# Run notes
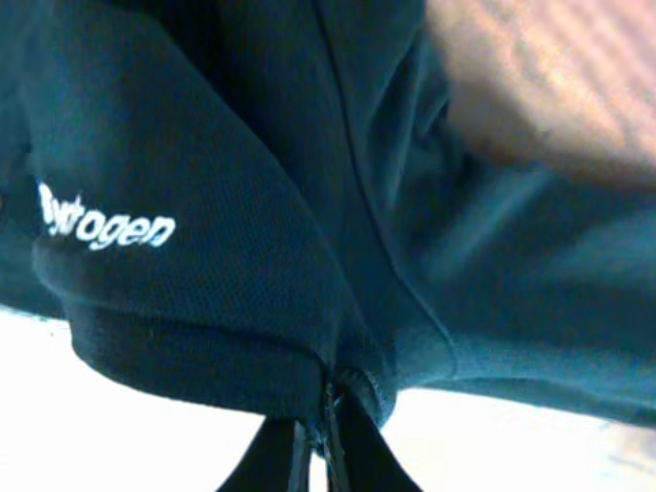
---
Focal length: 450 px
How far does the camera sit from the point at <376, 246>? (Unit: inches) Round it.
About 9 in.
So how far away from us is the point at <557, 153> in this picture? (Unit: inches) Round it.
About 10 in.
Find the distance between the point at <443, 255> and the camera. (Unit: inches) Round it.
About 10 in.
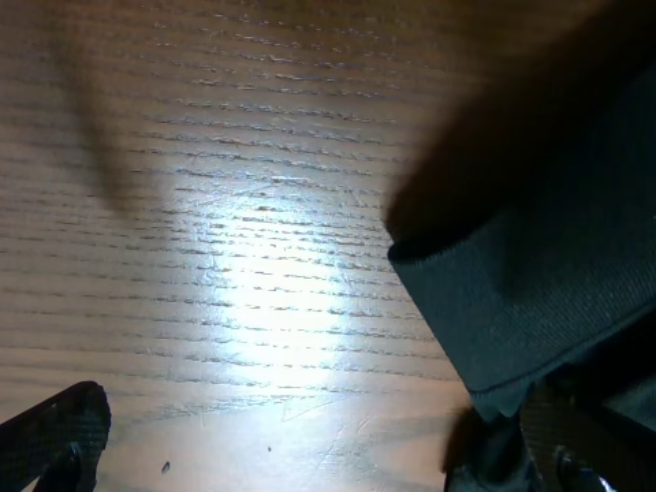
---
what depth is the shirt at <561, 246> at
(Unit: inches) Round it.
About 4 in.
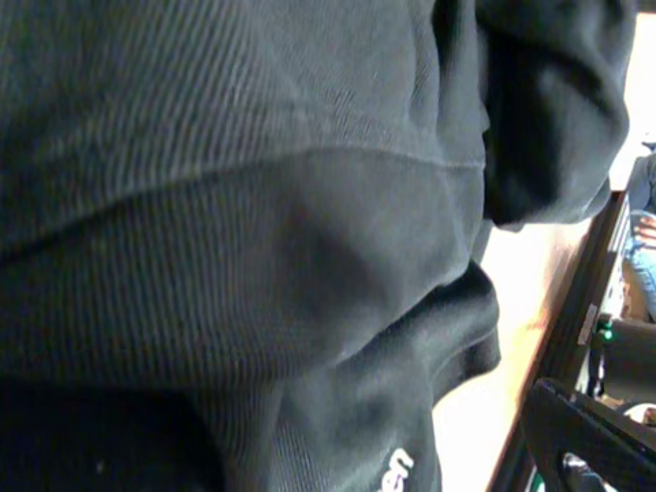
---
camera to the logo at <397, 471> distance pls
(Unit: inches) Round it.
About 5 in.
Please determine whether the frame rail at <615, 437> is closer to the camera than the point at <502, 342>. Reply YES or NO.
YES.
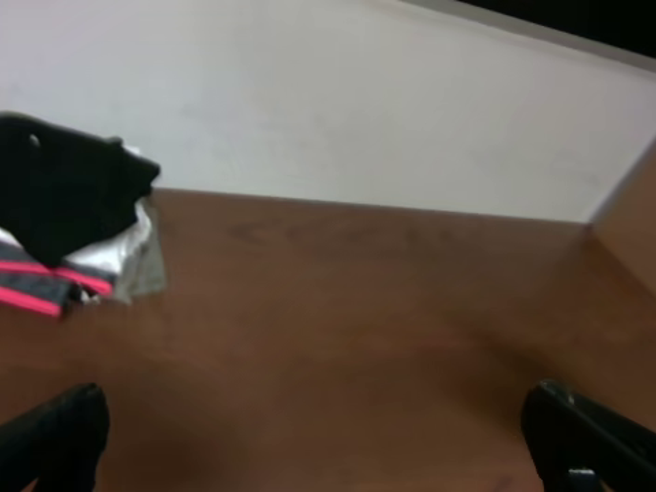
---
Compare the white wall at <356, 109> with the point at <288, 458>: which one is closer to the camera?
The point at <288, 458>.
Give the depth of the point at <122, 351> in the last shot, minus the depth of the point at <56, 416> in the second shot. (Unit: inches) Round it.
17 in.
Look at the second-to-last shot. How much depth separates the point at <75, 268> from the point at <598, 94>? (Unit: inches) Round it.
About 4 in.
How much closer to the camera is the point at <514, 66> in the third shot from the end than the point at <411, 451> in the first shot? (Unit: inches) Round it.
9 in.
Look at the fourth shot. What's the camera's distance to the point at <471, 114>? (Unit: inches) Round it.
About 32 in.
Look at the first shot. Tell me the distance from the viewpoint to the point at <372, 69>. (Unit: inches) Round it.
About 8 in.
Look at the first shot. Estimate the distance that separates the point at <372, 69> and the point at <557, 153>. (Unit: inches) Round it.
About 5 in.
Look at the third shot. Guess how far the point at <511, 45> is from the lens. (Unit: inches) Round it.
About 7 in.
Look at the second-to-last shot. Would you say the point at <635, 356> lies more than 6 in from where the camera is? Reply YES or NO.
YES.
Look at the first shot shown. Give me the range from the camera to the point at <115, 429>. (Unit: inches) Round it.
About 10 in.
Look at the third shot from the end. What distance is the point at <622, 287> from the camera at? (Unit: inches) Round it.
About 5 in.
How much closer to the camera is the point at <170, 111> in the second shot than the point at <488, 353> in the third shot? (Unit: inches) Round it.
3 in.
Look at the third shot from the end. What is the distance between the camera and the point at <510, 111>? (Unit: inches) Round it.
About 5 in.
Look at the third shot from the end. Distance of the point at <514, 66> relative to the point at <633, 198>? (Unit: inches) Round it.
About 2 in.
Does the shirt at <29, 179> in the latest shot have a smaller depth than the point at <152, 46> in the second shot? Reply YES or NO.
NO.
